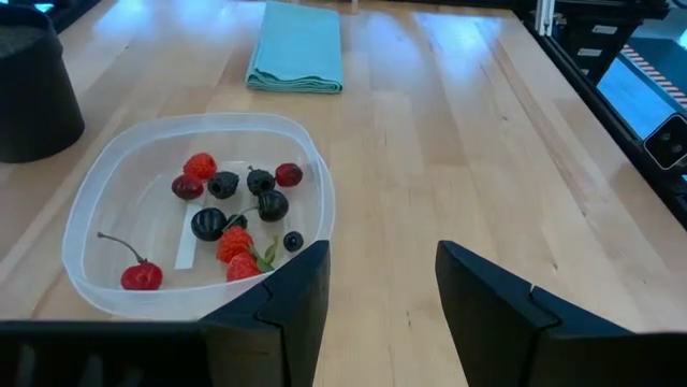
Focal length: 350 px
depth at the stem at (142, 259): 25 centimetres
fingertips to the teal cloth at (294, 65): 37 centimetres
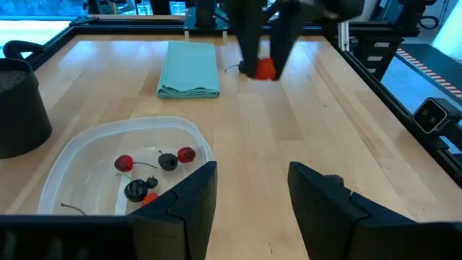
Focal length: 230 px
depth at the teal cloth at (190, 79): 46 centimetres
fingertips to the red berry at (124, 162): 24 centimetres
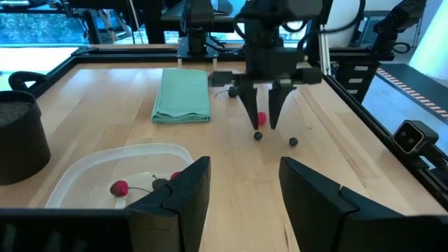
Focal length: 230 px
depth at the teal cloth at (183, 101): 48 centimetres
fingertips to the red berry at (120, 187): 25 centimetres
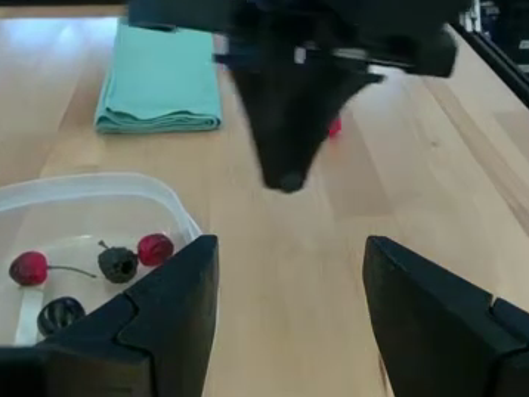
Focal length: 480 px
depth at the red berry at (31, 266): 30 centimetres
fingertips to the teal cloth at (160, 98): 37 centimetres
